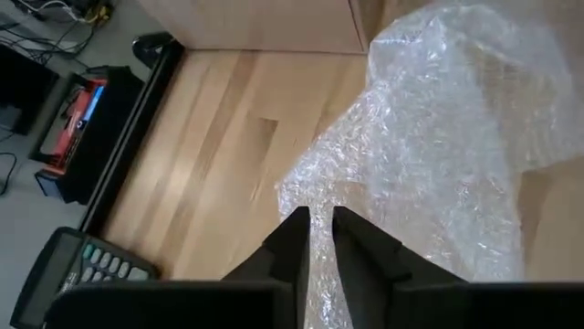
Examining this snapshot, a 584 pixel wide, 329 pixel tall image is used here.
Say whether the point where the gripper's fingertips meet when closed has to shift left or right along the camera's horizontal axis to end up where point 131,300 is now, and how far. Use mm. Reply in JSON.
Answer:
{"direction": "left", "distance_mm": 29}

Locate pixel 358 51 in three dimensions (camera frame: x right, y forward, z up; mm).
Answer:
(69, 318, 125)

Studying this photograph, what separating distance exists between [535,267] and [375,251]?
223 mm

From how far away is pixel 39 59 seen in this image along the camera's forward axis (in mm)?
1851

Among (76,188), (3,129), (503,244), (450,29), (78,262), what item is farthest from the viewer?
(3,129)

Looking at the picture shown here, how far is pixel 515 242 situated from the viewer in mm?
220

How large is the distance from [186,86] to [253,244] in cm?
24.3

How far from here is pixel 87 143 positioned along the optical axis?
975 millimetres

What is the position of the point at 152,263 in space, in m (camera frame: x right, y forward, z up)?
(-0.164, 0.339, -0.111)

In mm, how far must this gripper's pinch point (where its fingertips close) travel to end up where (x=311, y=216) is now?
175

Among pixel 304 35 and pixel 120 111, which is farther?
pixel 120 111

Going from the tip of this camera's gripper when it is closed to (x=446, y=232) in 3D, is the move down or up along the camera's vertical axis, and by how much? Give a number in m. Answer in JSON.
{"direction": "down", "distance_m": 0.033}

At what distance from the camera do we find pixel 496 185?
0.23 m

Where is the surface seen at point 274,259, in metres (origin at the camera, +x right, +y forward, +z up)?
(-0.005, 0.065, -0.020)

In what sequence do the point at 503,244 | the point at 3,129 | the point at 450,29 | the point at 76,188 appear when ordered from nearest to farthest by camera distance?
the point at 503,244
the point at 450,29
the point at 76,188
the point at 3,129

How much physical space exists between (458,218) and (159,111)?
38.6 centimetres

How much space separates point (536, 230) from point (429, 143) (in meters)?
0.10

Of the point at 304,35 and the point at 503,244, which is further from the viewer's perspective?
the point at 304,35

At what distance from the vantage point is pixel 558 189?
22.5cm

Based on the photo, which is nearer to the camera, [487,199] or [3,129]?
[487,199]

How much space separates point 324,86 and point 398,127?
9.8cm

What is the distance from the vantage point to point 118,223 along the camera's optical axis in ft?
1.24

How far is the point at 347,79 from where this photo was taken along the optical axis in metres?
0.32

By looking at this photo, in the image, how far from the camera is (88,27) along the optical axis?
1.85 meters

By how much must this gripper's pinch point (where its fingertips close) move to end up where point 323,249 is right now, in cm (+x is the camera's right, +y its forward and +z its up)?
(1.6, 15.8, -5.5)

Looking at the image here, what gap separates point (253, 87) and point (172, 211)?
0.585ft

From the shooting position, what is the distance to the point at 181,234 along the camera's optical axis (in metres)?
0.34
